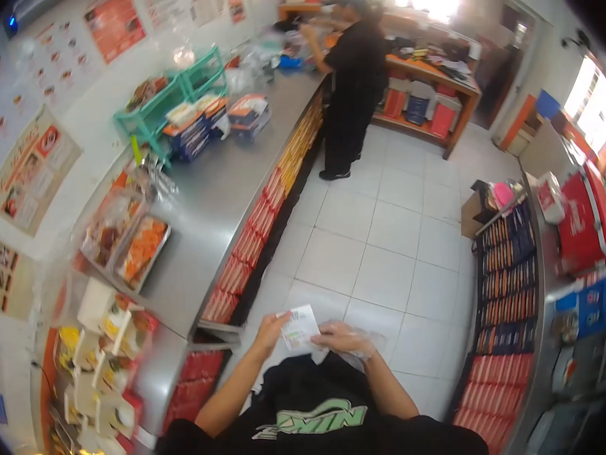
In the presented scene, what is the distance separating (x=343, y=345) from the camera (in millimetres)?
430

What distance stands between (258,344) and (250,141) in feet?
2.923

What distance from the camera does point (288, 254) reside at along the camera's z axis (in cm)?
156.7

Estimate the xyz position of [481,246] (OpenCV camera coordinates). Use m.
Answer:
(1.366, 0.139, 1.392)

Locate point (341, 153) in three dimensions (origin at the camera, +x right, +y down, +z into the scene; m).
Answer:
(0.315, -0.594, 1.803)

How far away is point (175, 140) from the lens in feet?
2.896

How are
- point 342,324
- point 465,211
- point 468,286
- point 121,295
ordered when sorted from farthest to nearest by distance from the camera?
point 465,211 → point 468,286 → point 121,295 → point 342,324

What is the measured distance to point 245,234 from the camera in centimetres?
113.3

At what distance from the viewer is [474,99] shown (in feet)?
4.404

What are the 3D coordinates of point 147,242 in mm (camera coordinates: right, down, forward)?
(-589, 57, 742)

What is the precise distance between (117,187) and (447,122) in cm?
267.7

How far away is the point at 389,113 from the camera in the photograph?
1913 millimetres

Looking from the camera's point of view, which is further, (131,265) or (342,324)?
(131,265)

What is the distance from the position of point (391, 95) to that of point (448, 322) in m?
1.911

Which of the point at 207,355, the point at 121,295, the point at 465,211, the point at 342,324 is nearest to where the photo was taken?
the point at 342,324

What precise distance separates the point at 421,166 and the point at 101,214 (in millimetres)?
2353

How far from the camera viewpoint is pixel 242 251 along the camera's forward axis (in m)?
1.164

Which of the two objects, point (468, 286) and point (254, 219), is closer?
point (254, 219)

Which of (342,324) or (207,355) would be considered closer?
(342,324)

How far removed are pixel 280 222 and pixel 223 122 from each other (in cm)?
73.7

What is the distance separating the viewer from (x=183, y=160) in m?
0.909

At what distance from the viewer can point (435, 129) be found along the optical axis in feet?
6.183

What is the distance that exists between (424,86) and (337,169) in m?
1.312
